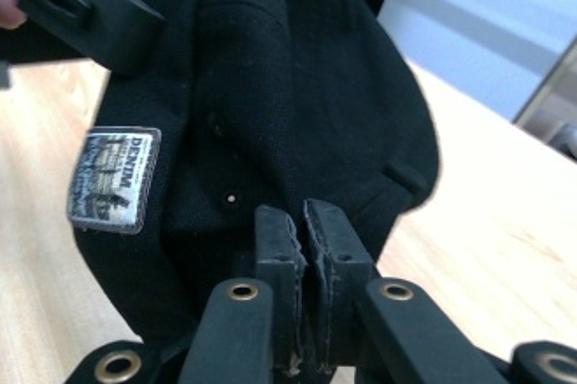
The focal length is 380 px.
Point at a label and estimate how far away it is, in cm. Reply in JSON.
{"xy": [111, 179], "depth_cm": 10.6}
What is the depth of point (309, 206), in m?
0.112
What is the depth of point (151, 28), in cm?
9.9
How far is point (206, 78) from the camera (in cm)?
11.0
